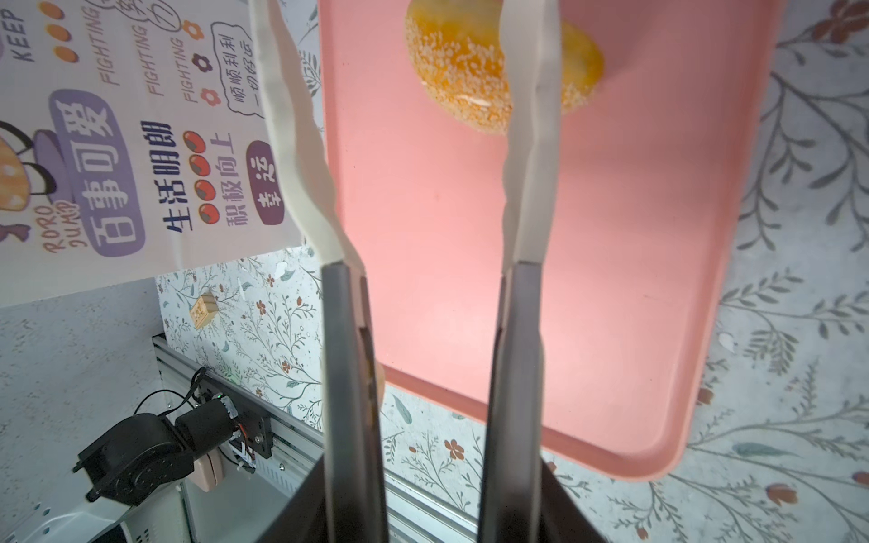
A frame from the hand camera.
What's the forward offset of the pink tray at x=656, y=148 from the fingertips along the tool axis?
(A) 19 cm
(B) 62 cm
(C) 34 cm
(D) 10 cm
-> (D) 10 cm
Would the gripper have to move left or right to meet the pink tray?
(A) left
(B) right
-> (B) right
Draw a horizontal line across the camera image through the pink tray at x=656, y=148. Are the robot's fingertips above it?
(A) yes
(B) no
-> (B) no
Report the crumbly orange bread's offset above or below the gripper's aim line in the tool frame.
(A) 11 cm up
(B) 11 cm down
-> (A) 11 cm up
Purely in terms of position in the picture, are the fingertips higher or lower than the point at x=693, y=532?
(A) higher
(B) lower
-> (A) higher
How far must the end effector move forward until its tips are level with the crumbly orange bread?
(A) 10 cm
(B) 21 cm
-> (A) 10 cm
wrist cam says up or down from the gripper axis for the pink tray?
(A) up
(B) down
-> (A) up
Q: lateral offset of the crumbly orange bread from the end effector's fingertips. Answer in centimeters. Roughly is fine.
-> 1 cm right
